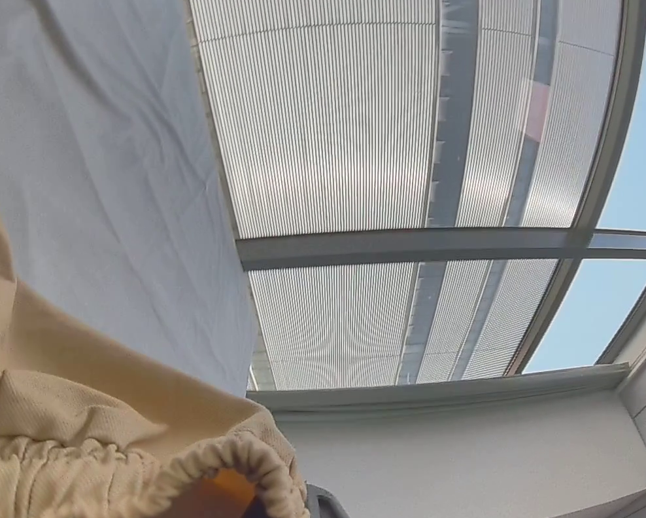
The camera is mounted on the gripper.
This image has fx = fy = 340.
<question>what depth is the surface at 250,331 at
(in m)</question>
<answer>1.47 m</answer>
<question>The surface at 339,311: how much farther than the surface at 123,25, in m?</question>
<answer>1.11 m</answer>
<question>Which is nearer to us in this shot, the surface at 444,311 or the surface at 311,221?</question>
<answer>the surface at 311,221</answer>
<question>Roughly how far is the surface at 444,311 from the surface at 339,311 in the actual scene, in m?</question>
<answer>0.55 m</answer>
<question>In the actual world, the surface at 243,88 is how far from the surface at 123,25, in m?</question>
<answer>0.60 m</answer>
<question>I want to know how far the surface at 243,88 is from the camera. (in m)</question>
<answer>1.10 m</answer>
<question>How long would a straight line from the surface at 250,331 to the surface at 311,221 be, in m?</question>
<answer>0.56 m</answer>
